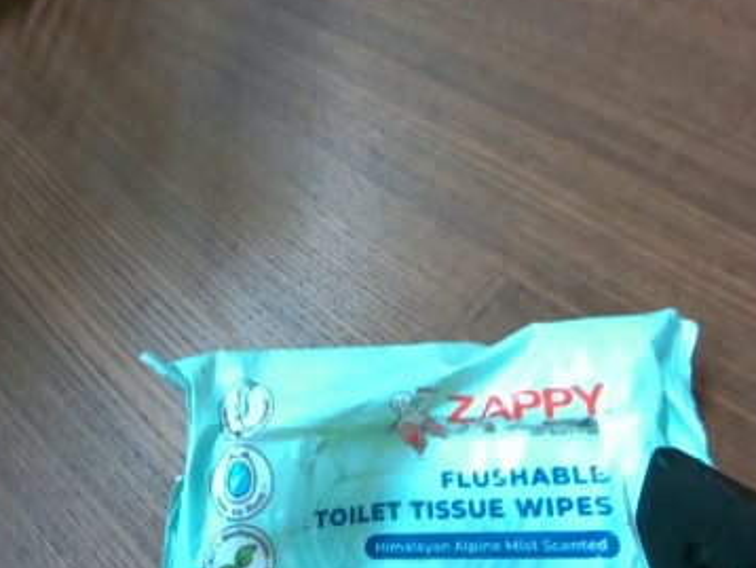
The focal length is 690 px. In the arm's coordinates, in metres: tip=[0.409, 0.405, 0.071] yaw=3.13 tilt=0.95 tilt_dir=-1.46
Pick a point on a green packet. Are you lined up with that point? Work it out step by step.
Green packet: at (412, 476)
Where the gripper would land if it went straight down: (355, 524)
Offset right in the image: about 0.013 m
Offset up in the image: about 0.010 m
Image right, in the arm's axes = (cos(yaw), sin(yaw)) = (cos(3.13), sin(3.13)) = (-1.000, 0.012)
Image up, in the arm's axes = (-sin(yaw), cos(yaw)) = (-0.012, -1.000)
Move = offset right * image right + offset up * image up = 0.013 * (-1.000, 0.012) + 0.010 * (-0.012, -1.000) = (-0.013, -0.010) m
Target = tip + move = (0.409, 0.405) + (-0.013, -0.010) = (0.396, 0.395) m
Length of the move = sqrt((-0.013)^2 + (-0.010)^2) = 0.016 m
Lined up (within 0.02 m)? 0.016 < 0.02, so yes
